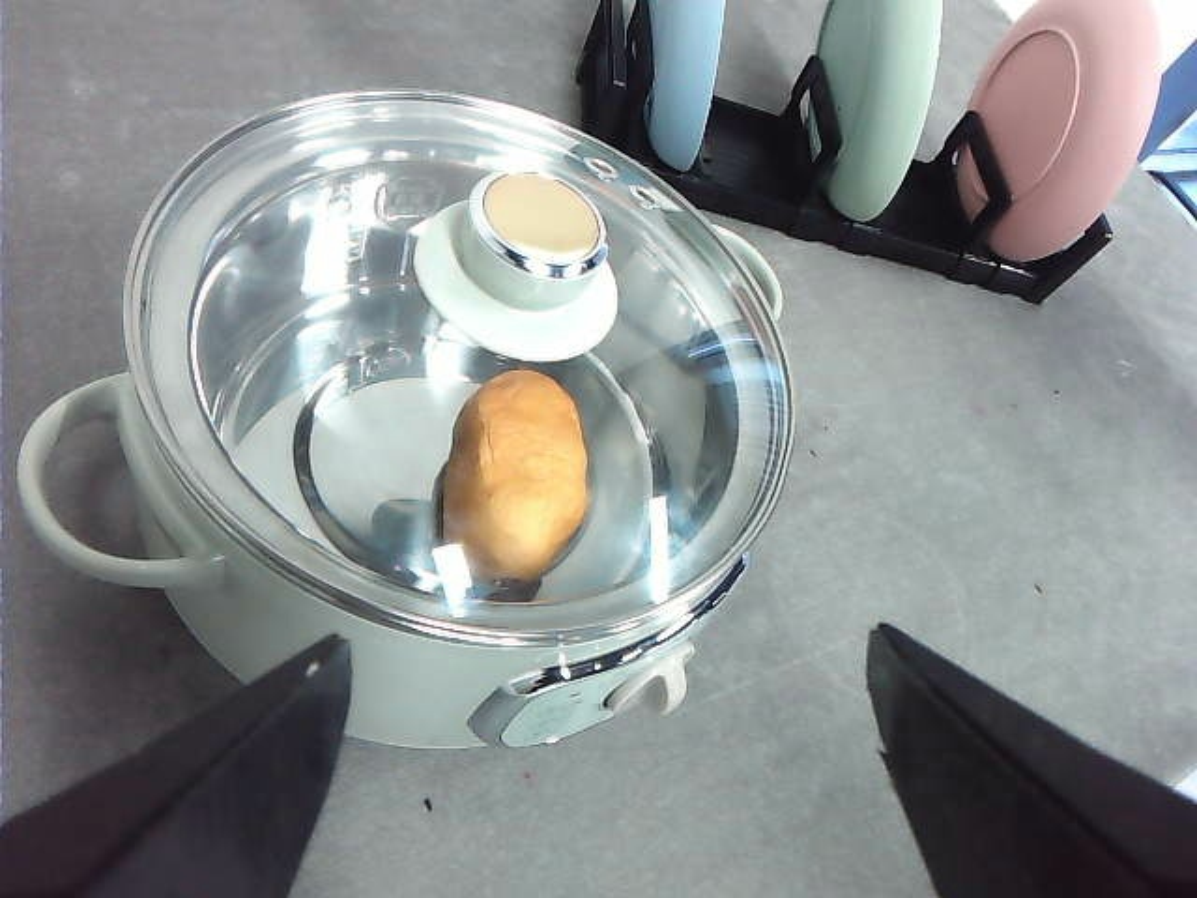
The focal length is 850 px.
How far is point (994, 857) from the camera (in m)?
0.090
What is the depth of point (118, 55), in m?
0.514
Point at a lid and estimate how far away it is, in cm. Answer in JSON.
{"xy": [459, 369], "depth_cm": 43.0}
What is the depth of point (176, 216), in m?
0.292
